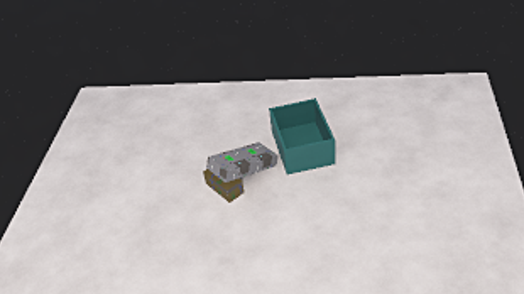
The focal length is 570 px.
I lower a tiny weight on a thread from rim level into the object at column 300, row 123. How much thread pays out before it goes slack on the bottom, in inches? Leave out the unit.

2.2

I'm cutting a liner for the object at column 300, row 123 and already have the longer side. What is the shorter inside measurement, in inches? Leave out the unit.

3.4

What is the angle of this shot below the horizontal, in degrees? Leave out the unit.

42

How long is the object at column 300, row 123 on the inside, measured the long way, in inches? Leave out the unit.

4.8

